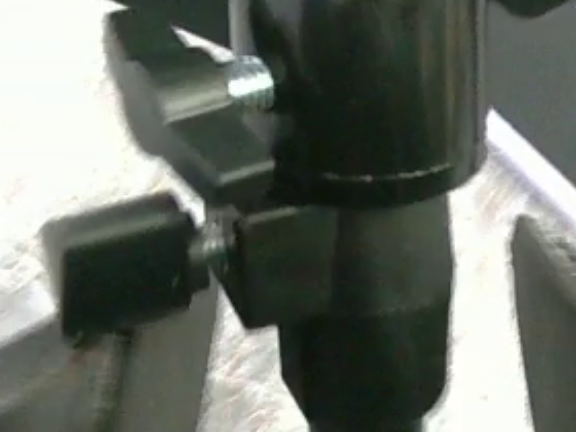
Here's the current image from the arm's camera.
1. If I'm looking through this camera, how far away is the point at (303, 23) (mm)? Return JSON.
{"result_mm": 76}
2. If I'm looking through this camera, how far away is the point at (50, 122) (mm)? Return JSON.
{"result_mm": 266}
3. If I'm looking through this camera, how far away is the point at (266, 95) (mm)? Return JSON.
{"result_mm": 79}
4. If I'm looking through this camera, how far away is the point at (556, 206) (mm)? Return JSON.
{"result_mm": 267}
